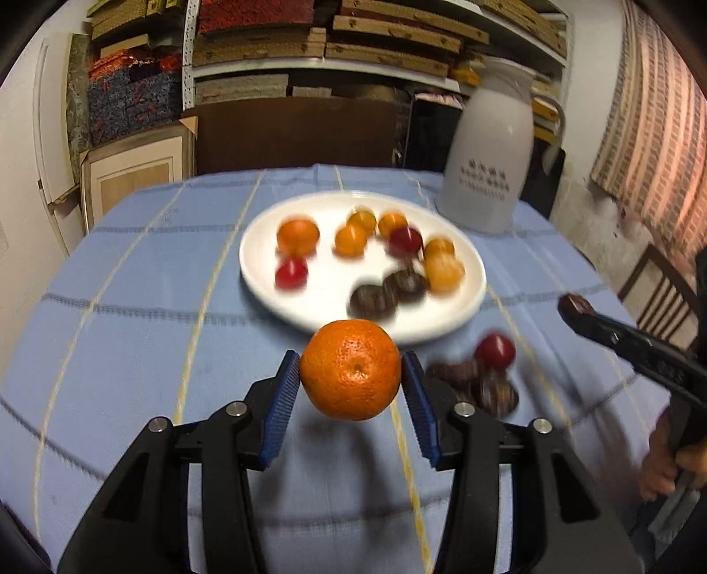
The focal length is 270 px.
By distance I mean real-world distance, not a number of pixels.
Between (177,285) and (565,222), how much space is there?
1.81 m

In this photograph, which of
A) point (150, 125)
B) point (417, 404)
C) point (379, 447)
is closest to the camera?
point (417, 404)

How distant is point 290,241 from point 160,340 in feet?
0.52

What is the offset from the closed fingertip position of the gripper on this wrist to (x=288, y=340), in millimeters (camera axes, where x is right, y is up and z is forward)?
(-50, -6, 88)

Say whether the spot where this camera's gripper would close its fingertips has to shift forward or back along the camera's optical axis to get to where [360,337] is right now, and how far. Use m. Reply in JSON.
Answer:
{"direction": "back", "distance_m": 0.019}

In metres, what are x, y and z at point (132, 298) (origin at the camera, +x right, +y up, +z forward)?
(-0.236, -0.009, 0.226)

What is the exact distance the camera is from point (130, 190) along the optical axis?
2.698 feet

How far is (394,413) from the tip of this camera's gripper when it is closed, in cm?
7.9

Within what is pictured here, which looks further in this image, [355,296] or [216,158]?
[216,158]

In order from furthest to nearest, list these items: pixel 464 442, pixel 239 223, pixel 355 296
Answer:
pixel 239 223
pixel 355 296
pixel 464 442

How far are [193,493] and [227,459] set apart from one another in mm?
129

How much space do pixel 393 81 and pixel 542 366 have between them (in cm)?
123.3

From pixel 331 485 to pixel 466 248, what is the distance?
28.0cm

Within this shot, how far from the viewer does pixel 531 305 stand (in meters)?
0.28

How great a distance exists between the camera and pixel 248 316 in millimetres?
232

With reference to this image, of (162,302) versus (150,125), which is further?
(150,125)

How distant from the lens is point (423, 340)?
23.2cm

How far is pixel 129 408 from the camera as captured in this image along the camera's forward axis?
0.14m

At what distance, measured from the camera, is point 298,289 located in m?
0.25

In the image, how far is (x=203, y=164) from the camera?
91.2 centimetres

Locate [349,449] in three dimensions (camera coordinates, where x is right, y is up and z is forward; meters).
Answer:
(0.000, -0.104, 0.157)

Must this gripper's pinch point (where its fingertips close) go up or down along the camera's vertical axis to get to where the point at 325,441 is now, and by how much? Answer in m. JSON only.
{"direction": "down", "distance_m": 0.065}

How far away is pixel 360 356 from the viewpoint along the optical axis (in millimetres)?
106

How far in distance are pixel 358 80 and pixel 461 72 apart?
0.48 metres

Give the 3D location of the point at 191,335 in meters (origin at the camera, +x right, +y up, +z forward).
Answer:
(-0.138, -0.039, 0.208)

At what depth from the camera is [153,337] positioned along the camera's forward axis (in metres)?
0.20

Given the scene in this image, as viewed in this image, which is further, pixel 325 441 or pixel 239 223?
pixel 239 223
